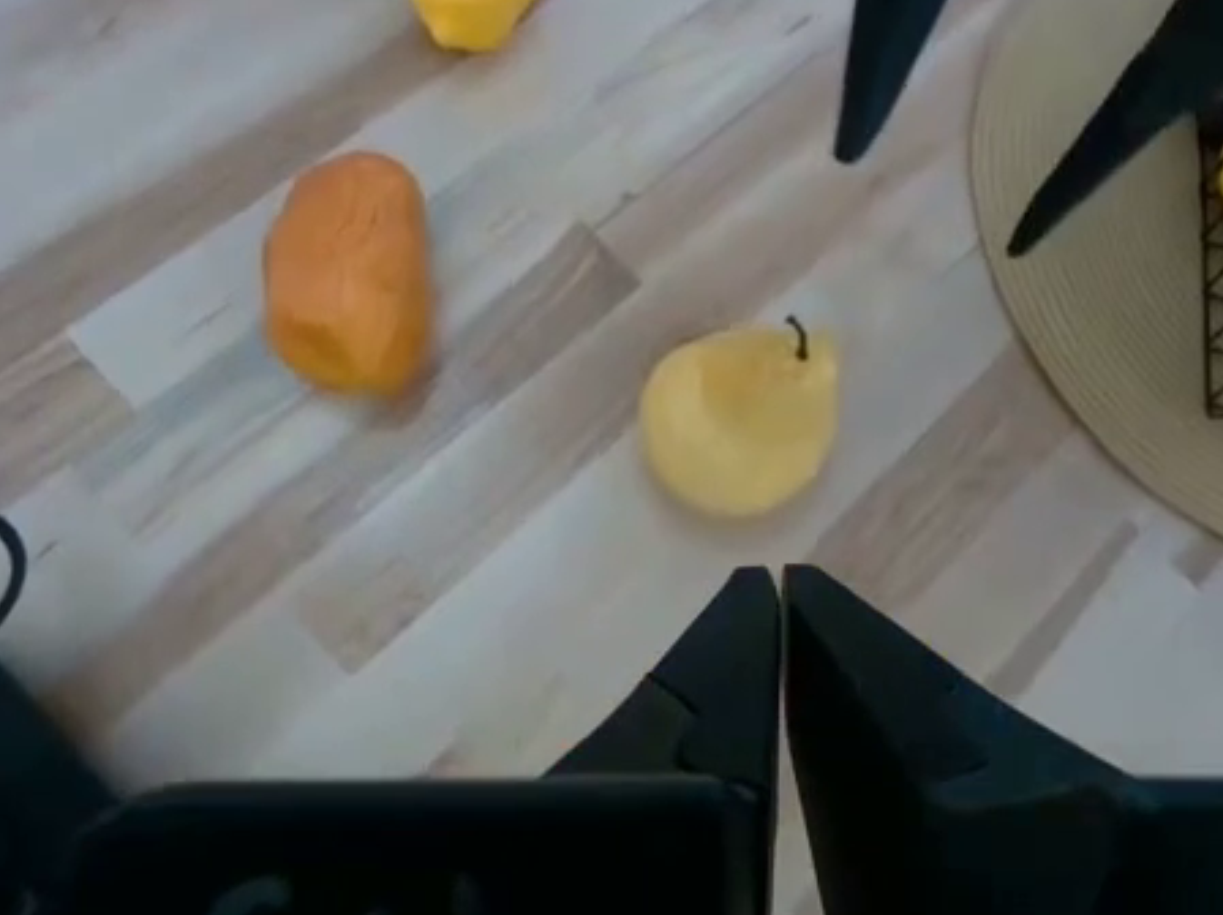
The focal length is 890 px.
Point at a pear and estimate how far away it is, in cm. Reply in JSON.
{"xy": [736, 407], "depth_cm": 31.7}
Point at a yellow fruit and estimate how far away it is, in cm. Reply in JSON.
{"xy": [464, 25], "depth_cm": 37.2}
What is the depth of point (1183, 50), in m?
0.18
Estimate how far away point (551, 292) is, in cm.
37.6
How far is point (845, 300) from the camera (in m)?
0.40
